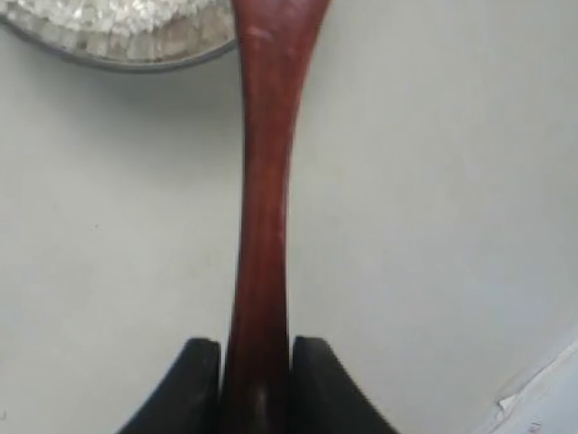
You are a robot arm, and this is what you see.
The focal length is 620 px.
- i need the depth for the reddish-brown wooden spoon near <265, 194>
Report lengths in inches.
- 3.9 in
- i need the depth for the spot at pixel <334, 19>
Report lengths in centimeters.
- 30.6 cm
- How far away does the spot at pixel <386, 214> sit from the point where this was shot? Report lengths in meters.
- 0.373 m
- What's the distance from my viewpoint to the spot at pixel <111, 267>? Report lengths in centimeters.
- 28.8 cm
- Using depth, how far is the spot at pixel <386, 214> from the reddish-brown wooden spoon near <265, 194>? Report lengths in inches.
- 11.1 in
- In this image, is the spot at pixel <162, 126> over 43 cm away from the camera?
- nope
